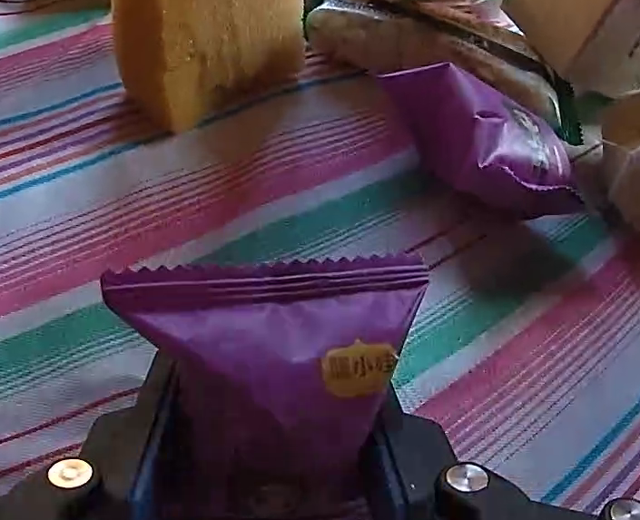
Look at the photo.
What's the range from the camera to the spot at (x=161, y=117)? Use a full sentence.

The picture puts the spot at (x=161, y=117) at a depth of 16.4 centimeters.

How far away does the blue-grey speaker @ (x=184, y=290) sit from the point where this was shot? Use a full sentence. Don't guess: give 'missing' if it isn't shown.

missing

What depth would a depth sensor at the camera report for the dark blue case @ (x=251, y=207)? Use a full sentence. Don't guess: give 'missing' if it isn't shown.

missing

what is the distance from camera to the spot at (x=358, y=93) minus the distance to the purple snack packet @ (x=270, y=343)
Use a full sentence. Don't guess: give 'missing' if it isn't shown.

The extra depth of the spot at (x=358, y=93) over the purple snack packet @ (x=270, y=343) is 11.2 centimeters.

